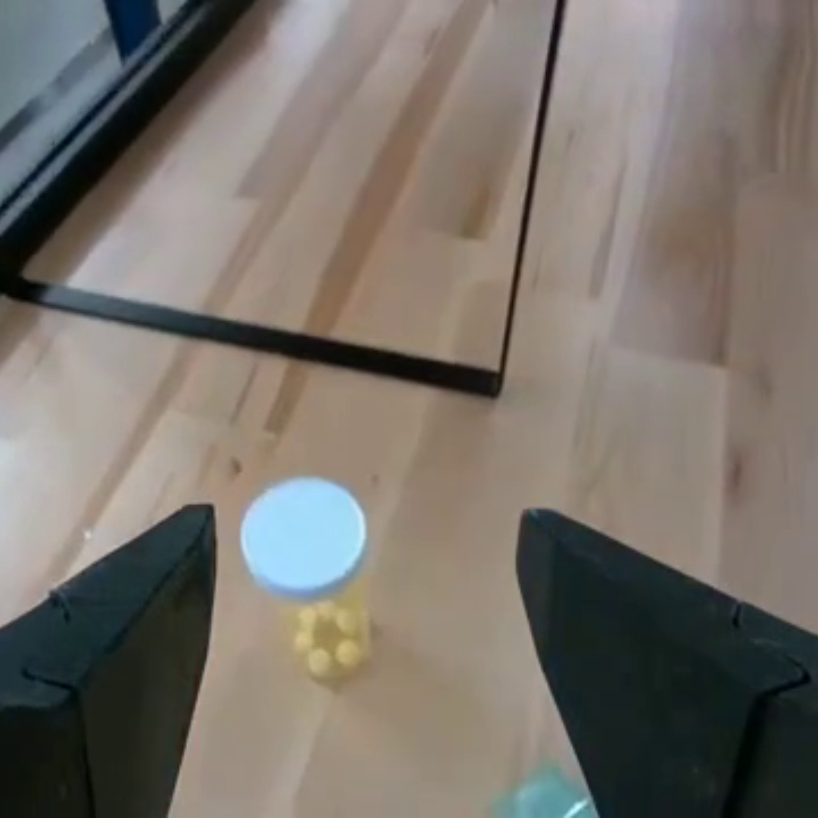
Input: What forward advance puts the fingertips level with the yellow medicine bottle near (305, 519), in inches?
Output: 1.6 inches
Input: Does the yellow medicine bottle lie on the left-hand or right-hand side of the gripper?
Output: Left
